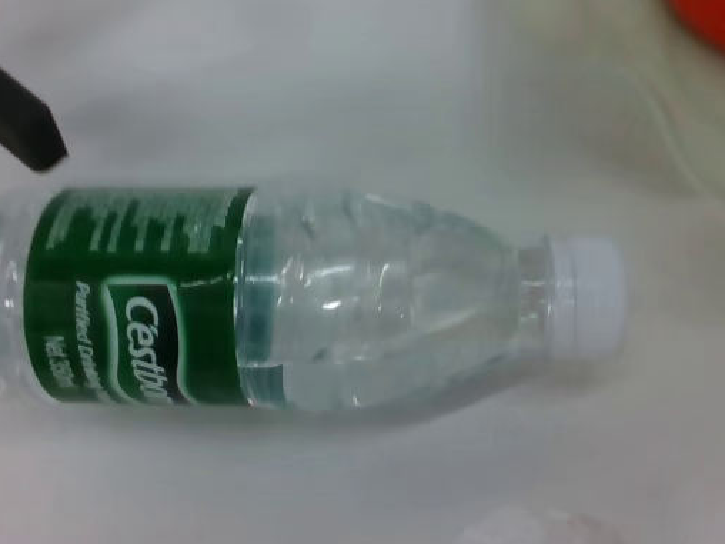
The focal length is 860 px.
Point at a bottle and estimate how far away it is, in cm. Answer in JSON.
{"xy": [270, 297], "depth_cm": 21.4}
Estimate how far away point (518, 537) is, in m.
0.227
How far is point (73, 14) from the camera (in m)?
0.353
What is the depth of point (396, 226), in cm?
22.4
